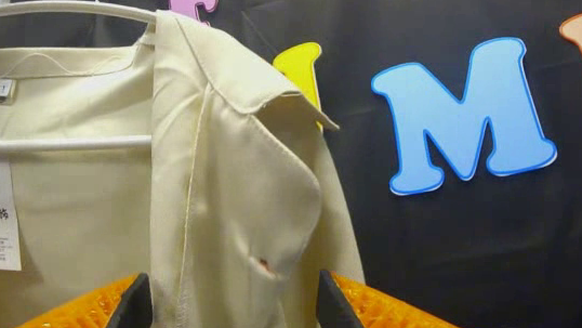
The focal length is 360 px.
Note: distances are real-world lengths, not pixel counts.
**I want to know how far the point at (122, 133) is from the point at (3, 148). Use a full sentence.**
The actual distance between the point at (122, 133) and the point at (3, 148) is close to 75 mm.

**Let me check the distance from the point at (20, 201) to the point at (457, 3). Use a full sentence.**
The actual distance between the point at (20, 201) and the point at (457, 3) is close to 828 mm.

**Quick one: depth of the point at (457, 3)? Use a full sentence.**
The point at (457, 3) has a depth from the camera of 630 mm.

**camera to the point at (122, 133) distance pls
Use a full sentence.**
The point at (122, 133) is at a depth of 174 mm.

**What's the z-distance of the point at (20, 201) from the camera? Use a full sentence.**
From the viewpoint of this photo, the point at (20, 201) is 152 mm away.

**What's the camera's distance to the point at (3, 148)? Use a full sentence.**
In camera coordinates, the point at (3, 148) has a depth of 147 mm.

